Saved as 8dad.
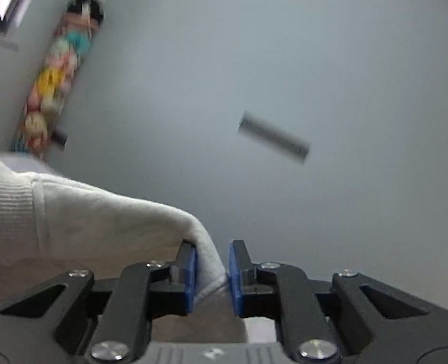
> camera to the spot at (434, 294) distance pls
1.85 metres.
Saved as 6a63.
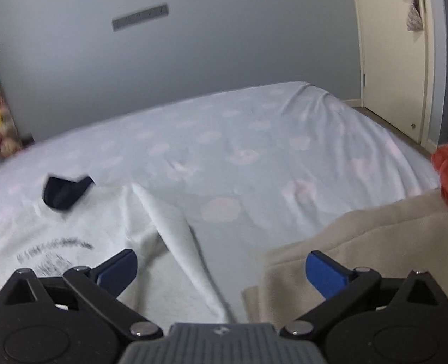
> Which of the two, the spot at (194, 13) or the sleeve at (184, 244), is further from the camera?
The spot at (194, 13).
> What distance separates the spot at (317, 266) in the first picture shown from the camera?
1.96 metres.
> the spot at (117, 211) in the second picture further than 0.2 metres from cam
Yep.
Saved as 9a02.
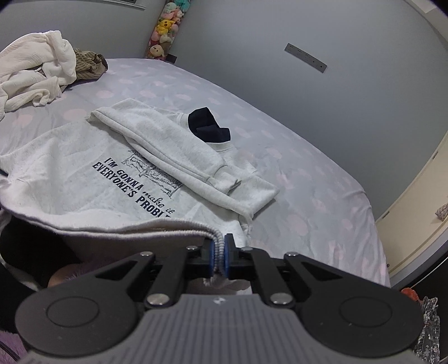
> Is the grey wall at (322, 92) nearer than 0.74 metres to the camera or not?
Nope.
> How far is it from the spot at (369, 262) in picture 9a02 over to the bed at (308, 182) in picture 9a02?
0.38 metres.
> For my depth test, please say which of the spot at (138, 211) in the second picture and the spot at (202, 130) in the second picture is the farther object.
The spot at (202, 130) in the second picture.
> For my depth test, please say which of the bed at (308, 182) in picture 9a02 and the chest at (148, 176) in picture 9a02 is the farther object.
The bed.
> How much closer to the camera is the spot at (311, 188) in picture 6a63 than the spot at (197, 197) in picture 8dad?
1.57 metres.
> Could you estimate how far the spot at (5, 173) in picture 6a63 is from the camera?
0.96 metres.
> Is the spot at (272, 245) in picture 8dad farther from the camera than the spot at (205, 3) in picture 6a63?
Yep.
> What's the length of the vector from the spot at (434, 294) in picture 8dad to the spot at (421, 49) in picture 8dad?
1.50 metres.
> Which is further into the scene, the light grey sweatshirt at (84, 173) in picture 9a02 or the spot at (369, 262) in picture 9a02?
The spot at (369, 262) in picture 9a02.
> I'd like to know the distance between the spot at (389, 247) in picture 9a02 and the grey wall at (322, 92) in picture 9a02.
1.59 metres.
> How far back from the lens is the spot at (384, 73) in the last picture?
1.29 metres.
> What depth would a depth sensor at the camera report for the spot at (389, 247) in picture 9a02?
1.51 metres.
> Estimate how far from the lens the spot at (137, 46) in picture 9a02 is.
1.63 metres.
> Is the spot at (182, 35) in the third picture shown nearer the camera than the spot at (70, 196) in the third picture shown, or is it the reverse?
The spot at (70, 196) in the third picture shown.
